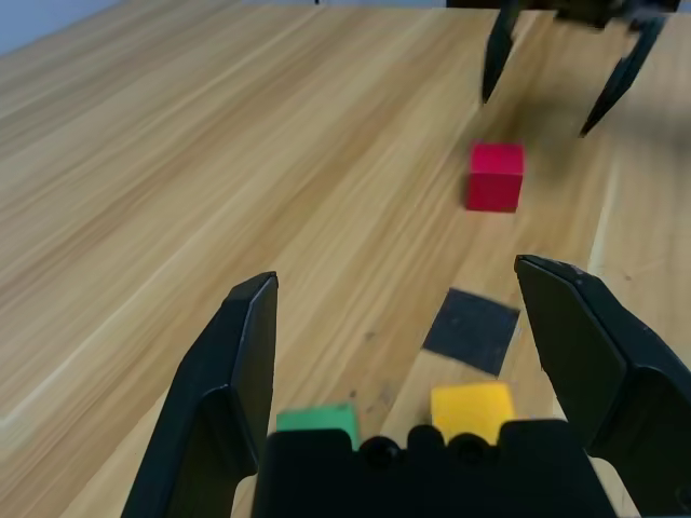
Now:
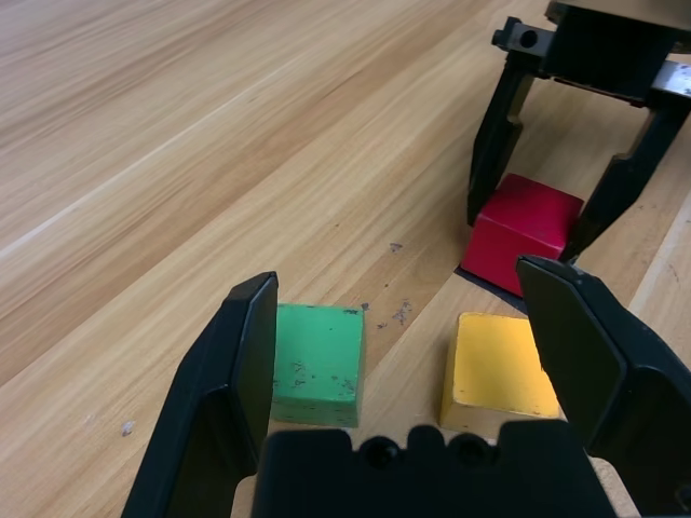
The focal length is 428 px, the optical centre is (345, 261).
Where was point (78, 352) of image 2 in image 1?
[104, 492]
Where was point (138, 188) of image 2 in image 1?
[132, 323]
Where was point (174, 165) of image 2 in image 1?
[161, 296]
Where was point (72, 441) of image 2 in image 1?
out of view
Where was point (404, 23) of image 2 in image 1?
[338, 132]
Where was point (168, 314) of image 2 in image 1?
hidden
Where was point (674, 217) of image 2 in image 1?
[588, 264]
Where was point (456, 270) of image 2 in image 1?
[423, 346]
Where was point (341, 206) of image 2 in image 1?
[316, 307]
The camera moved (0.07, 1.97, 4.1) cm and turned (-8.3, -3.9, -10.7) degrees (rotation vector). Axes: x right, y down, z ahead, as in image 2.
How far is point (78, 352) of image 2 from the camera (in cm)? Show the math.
Match in image 1: (104, 492)
Lens distortion: small
Without the rotation = (104, 492) rotated by (8.3, 3.9, 10.7) degrees = (124, 370)
Parallax in x = 124 − 78 = 46 px
Pixels from centre = 124 − 345 = -221 px
Depth = (focal length × move right − pixels from centre × move ahead) ÷ parallax = (428 × 0.07 − (-221) × 4.1) ÷ 46 = (29.96 − (-906.1)) ÷ 46 = 936.06 ÷ 46 = 20.3 cm
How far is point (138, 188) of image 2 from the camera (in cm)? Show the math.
Match in image 1: (132, 323)
Lens distortion: small
Without the rotation = (132, 323) rotated by (8.3, 3.9, 10.7) degrees = (166, 224)
Parallax in y = 224 − 188 = 36 px
Pixels from centre = 224 − 261 = -37 px
Depth = (focal length × move down − pixels from centre × move ahead) ÷ parallax = (428 × 1.97 − (-37) × 4.1) ÷ 36 = (843.16 − (-151.7)) ÷ 36 = 994.86 ÷ 36 = 27.6 cm
